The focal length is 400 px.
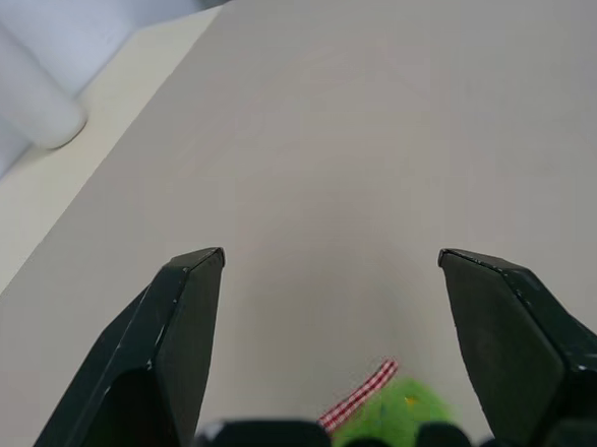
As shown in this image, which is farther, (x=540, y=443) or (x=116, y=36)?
(x=116, y=36)

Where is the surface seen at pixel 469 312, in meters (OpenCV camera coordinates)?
(0.038, 0.020, 0.088)

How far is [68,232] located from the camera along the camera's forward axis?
0.370 metres

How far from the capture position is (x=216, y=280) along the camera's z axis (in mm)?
97

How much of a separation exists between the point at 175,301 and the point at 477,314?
0.061 meters

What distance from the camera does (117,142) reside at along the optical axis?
1.496ft

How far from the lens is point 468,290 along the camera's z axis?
8.9cm

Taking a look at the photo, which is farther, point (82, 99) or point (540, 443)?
point (82, 99)

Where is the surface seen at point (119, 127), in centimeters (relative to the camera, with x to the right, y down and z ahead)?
(-21.5, -11.6, 48.1)

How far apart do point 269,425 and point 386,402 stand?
11.8 centimetres

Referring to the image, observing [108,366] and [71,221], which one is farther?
[71,221]

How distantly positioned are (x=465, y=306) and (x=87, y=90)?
0.676 meters

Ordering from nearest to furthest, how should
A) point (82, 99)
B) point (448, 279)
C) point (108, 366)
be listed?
point (108, 366) → point (448, 279) → point (82, 99)

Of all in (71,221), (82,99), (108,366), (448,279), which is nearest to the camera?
(108,366)

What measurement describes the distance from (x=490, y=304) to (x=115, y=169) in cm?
41.1

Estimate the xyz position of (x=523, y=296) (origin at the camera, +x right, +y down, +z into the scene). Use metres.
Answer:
(0.040, 0.013, 0.070)

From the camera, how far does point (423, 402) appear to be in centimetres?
14.7

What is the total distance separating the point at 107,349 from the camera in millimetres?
61

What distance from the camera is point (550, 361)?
61mm

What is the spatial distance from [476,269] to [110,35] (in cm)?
69.6

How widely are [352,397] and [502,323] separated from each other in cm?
10.4

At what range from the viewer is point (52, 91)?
0.482m

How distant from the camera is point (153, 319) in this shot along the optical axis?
65 mm
